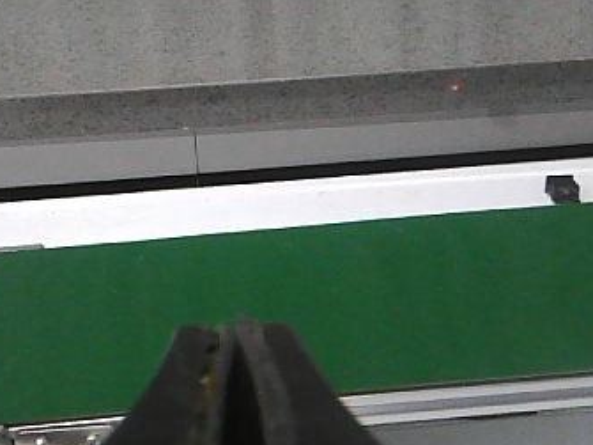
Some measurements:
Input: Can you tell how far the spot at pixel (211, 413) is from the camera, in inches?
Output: 3.6 in
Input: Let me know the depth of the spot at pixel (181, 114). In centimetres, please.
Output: 69.7 cm
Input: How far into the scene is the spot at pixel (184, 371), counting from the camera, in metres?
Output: 0.102 m
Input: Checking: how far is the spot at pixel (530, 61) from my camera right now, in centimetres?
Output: 70.5 cm
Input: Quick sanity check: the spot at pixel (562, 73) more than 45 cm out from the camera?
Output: Yep
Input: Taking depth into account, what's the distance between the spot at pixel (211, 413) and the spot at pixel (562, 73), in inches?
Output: 26.6 in
